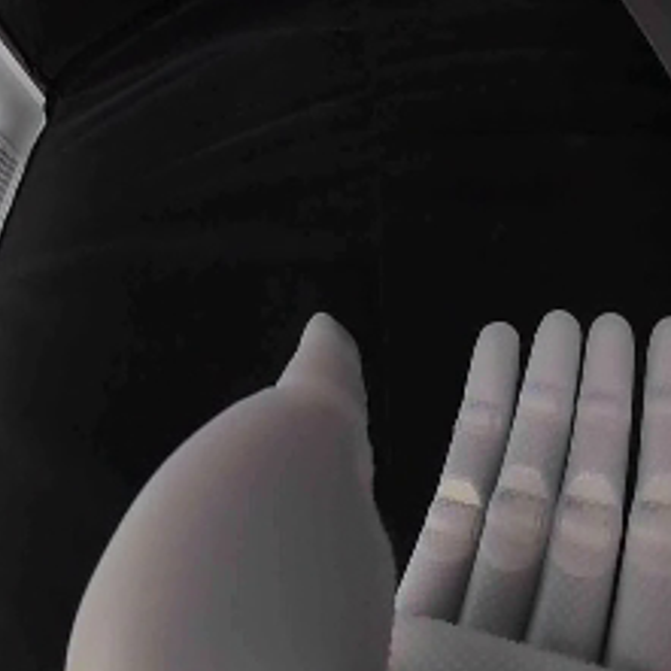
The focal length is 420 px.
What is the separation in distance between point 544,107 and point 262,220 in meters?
0.58

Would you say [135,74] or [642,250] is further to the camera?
[135,74]

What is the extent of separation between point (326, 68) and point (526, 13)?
485mm

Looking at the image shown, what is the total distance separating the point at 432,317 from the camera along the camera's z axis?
24.53 inches

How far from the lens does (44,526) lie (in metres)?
0.67

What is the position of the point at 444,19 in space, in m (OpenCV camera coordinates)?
(0.245, -0.609, 0.870)

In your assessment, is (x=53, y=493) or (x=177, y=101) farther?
(x=177, y=101)

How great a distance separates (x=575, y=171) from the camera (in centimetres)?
65.8

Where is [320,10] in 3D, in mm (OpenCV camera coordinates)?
(-48, -694, 992)

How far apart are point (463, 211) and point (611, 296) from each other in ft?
0.89

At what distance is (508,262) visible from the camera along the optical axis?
0.63 metres

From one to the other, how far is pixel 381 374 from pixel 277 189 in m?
0.38

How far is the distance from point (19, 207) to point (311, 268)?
1119 millimetres

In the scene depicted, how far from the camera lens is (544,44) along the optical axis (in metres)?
0.78

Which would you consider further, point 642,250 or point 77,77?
point 77,77

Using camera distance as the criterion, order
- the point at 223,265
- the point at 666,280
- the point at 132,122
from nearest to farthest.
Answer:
the point at 666,280
the point at 223,265
the point at 132,122

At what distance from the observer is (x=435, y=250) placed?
0.66 metres

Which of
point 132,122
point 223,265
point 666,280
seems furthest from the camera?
point 132,122

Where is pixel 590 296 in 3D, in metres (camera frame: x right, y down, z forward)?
(0.396, -0.062, 0.572)

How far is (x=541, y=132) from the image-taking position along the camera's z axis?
2.304 ft

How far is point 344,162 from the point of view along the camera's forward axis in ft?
2.55

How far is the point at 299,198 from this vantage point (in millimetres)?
772

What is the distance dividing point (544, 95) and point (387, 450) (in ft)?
2.14
